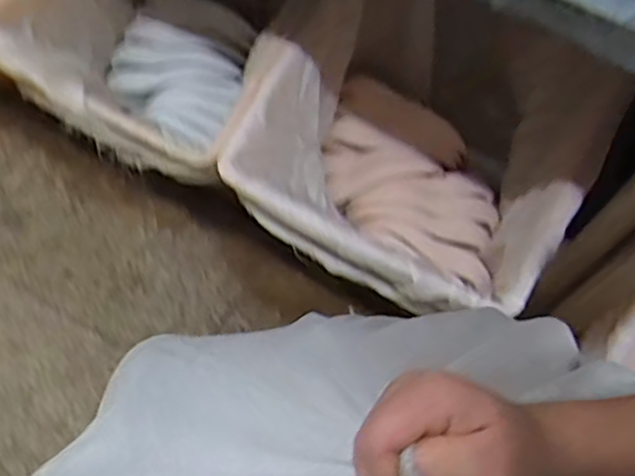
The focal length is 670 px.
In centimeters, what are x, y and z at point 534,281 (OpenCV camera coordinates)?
(28.6, 5.8, 88.9)

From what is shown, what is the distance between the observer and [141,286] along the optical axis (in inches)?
56.02

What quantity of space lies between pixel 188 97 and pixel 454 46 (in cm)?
53.4

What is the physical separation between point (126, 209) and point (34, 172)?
231 mm

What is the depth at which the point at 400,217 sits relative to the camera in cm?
123.3

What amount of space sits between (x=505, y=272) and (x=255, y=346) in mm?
495

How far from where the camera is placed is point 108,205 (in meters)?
1.51

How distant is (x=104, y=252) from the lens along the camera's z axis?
4.750 feet

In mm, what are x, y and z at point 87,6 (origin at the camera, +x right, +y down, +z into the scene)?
(-434, -438, 1270)

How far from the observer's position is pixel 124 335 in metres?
1.39

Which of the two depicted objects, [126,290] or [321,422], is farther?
[126,290]

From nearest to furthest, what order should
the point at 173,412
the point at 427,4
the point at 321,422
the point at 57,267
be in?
1. the point at 321,422
2. the point at 173,412
3. the point at 427,4
4. the point at 57,267

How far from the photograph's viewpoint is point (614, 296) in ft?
2.83

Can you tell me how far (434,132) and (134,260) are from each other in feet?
2.24

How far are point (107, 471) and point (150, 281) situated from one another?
88.4cm

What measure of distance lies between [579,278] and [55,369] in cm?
99.8

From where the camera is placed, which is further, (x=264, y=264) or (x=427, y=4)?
(x=264, y=264)

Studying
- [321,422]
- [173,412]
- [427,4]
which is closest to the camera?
[321,422]

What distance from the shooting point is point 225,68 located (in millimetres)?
1302

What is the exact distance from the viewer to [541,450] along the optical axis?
305 mm

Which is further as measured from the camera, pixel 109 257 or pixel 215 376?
pixel 109 257

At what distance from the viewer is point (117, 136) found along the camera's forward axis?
40.87 inches

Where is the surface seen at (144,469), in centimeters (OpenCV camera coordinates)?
(-13.6, 18.3, 53.2)
